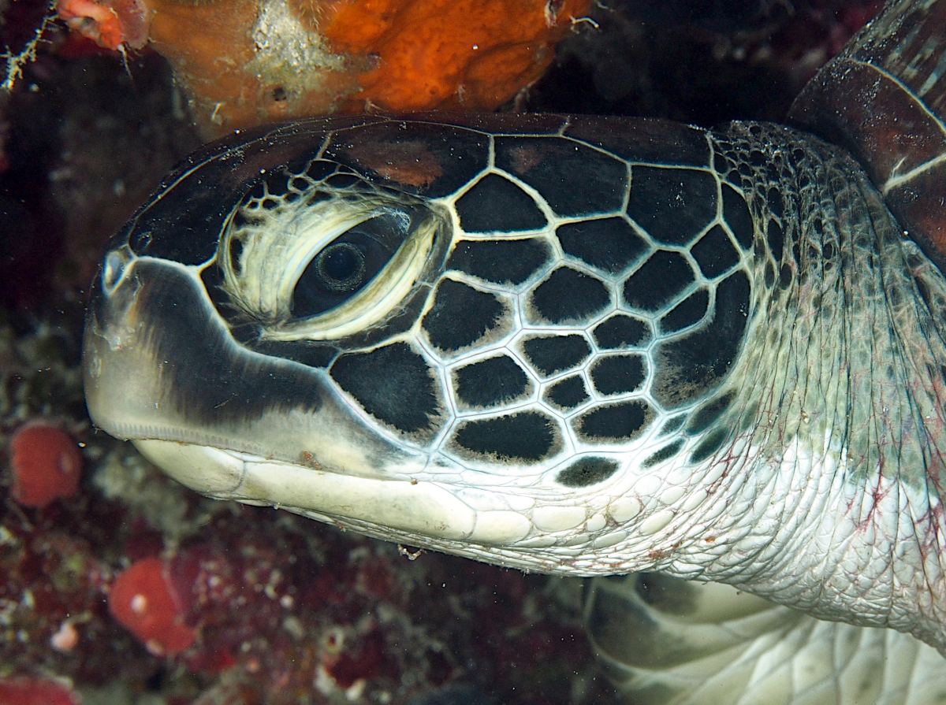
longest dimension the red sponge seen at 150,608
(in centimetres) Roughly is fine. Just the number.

2

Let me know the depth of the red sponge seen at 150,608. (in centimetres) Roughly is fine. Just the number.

19

